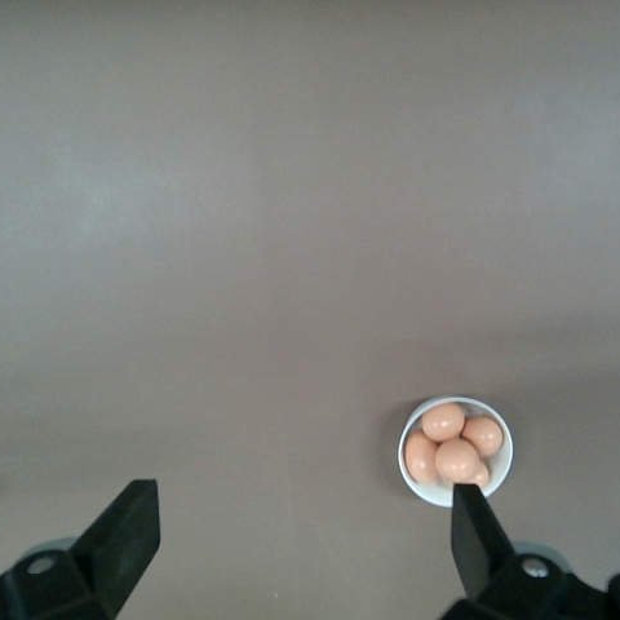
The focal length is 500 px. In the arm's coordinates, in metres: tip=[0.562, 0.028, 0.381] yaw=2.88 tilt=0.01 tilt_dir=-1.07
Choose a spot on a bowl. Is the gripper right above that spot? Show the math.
Bowl: at (435, 494)
Where the gripper would land: (331, 329)
Error right in the picture ≈ 0.108 m
Error up in the picture ≈ -0.172 m
Picture right, in the arm's axes = (cos(yaw), sin(yaw)) = (cos(2.88), sin(2.88)) = (-0.966, 0.259)
Picture up, in the arm's axes = (-sin(yaw), cos(yaw)) = (-0.259, -0.966)
Move = error right × picture right + error up × picture up = 0.108 × (-0.966, 0.259) + (-0.172) × (-0.259, -0.966) = (-0.060, 0.194) m
Target = tip + move = (0.562, 0.028) + (-0.060, 0.194) = (0.502, 0.222) m
Length of the move = √((-0.060)² + 0.194²) = 0.203 m
Lined up (within 0.02 m)? 0.203 ≥ 0.02, so no
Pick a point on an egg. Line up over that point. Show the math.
Egg: at (444, 420)
Where the gripper would land: (331, 329)
Error right in the picture ≈ 0.114 m
Error up in the picture ≈ -0.089 m
Picture right, in the arm's axes = (cos(yaw), sin(yaw)) = (cos(2.88), sin(2.88)) = (-0.966, 0.259)
Picture up, in the arm's axes = (-sin(yaw), cos(yaw)) = (-0.259, -0.966)
Move = error right × picture right + error up × picture up = 0.114 × (-0.966, 0.259) + (-0.089) × (-0.259, -0.966) = (-0.087, 0.115) m
Target = tip + move = (0.562, 0.028) + (-0.087, 0.115) = (0.475, 0.143) m
Length of the move = √((-0.087)² + 0.115²) = 0.144 m
Lined up before moving (within 0.02 m)? 0.144 ≥ 0.02, so no
